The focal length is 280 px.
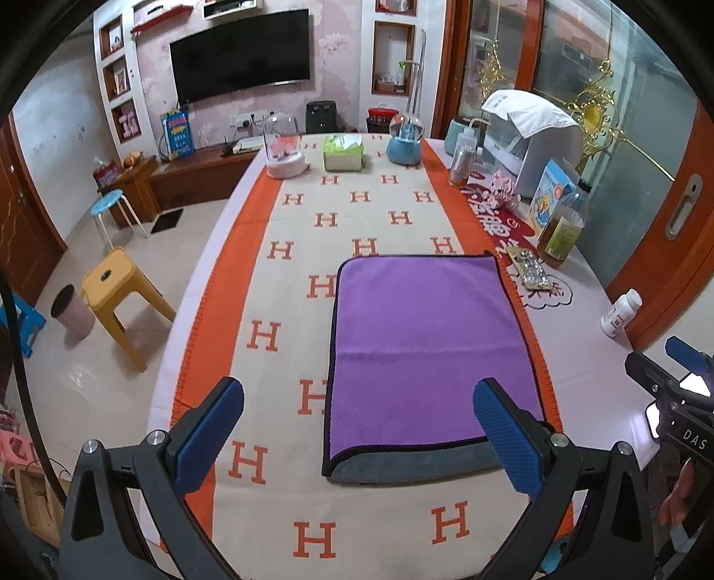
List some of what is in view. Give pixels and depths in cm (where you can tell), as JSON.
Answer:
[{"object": "glass dome", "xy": [284, 152]}, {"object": "H-patterned tablecloth", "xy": [286, 277], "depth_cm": 43.1}, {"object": "tissue box", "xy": [342, 154], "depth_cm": 62.3}, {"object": "purple towel", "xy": [424, 348], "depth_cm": 35.4}, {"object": "blue globe", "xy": [404, 143], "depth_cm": 65.2}, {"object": "yellow stool", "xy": [116, 290]}]

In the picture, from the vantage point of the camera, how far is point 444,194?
2.007 ft

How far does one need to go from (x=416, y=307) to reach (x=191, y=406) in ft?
1.129

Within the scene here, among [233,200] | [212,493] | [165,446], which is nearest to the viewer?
[165,446]

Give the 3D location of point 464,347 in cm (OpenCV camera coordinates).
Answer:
(15.0, 6.3, 35.5)

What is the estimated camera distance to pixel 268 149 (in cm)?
60.0

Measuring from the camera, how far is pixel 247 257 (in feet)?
1.508

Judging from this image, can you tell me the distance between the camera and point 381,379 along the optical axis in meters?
0.327

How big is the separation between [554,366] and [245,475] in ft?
1.496

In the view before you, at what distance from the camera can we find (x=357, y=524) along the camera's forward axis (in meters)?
0.223

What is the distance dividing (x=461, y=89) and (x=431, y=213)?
1.232 meters

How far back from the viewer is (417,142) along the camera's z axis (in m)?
0.660

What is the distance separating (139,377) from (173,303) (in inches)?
18.54

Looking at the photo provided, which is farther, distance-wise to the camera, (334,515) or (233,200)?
(233,200)

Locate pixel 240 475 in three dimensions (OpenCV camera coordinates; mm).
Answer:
(-131, 197, 248)

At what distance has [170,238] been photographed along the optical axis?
1.652 metres

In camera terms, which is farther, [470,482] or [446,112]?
[446,112]

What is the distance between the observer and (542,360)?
1.126ft
